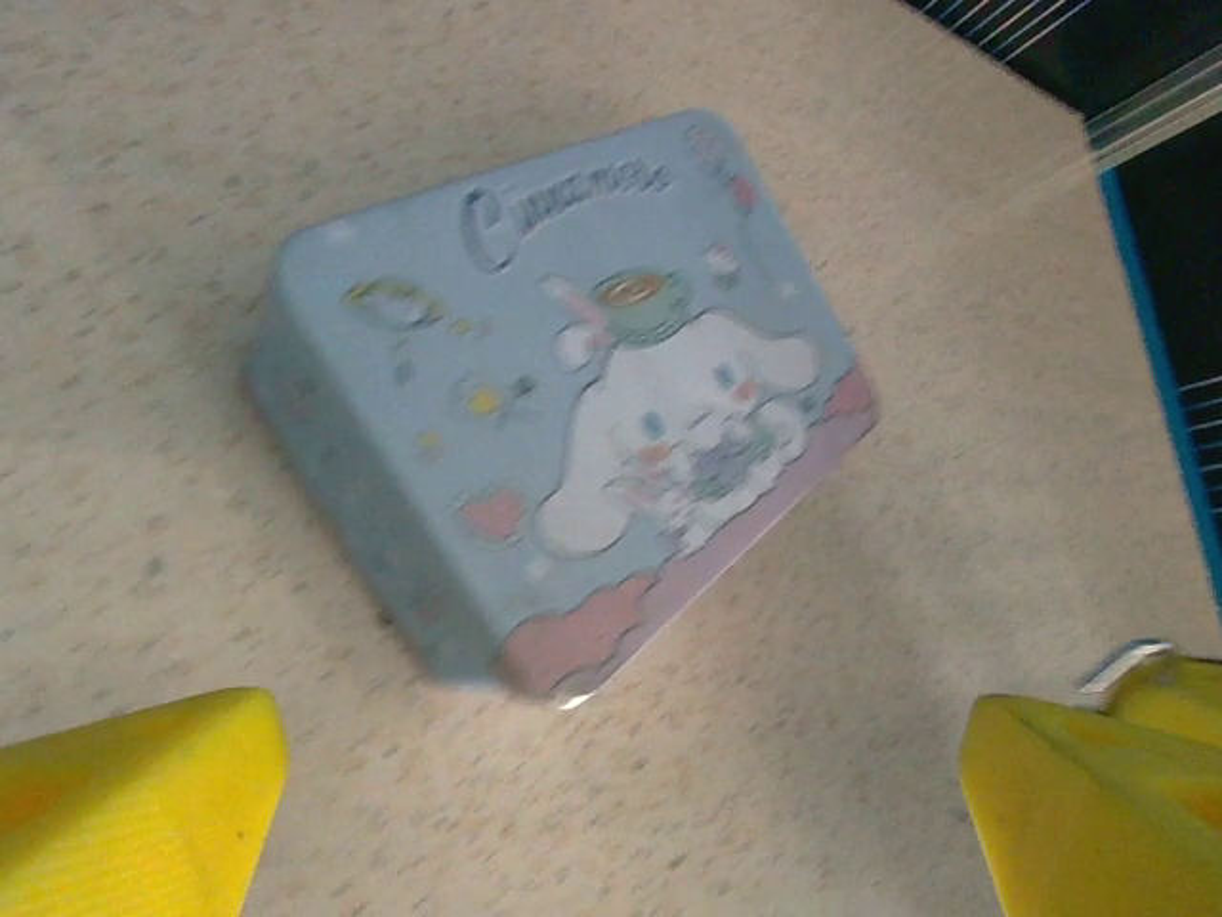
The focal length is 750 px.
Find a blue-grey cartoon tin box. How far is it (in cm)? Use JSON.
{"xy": [554, 377], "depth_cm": 19.5}
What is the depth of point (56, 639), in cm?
18.5
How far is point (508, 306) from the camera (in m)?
0.19
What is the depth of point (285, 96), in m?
0.26
